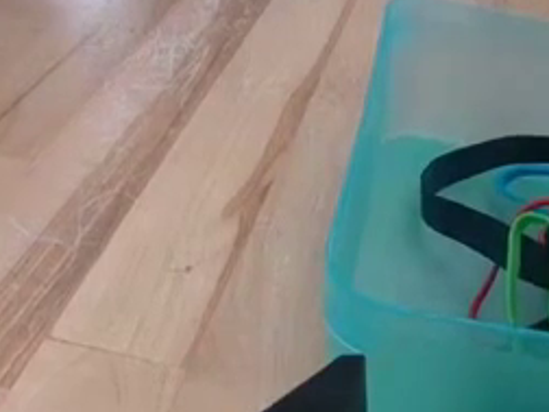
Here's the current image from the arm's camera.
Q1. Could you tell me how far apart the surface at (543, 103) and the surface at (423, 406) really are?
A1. 17.8 cm

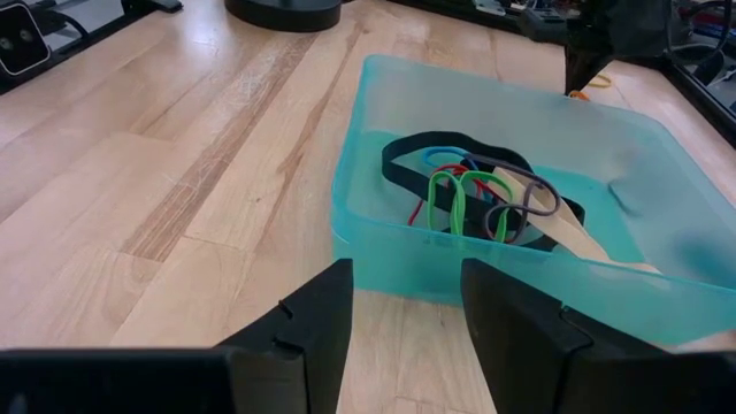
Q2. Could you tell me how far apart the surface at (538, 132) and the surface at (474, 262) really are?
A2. 27.3 cm

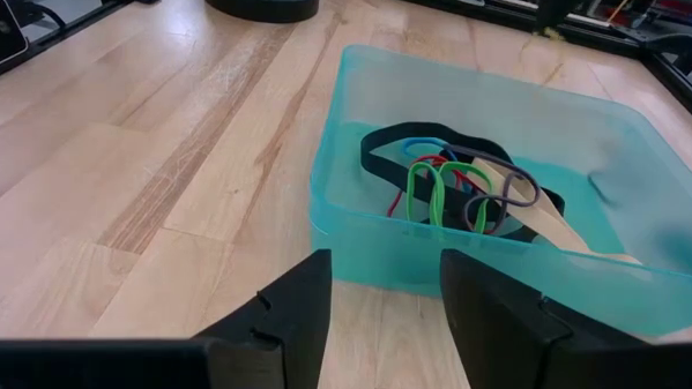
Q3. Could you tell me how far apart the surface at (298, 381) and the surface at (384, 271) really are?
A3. 14.8 cm

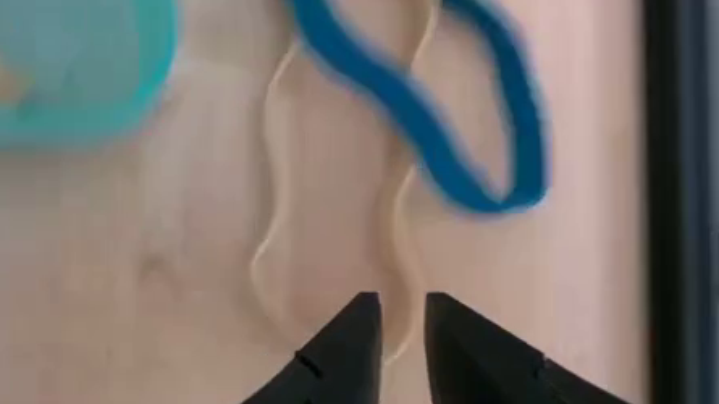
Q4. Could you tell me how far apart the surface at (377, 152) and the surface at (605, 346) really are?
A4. 13.2 cm

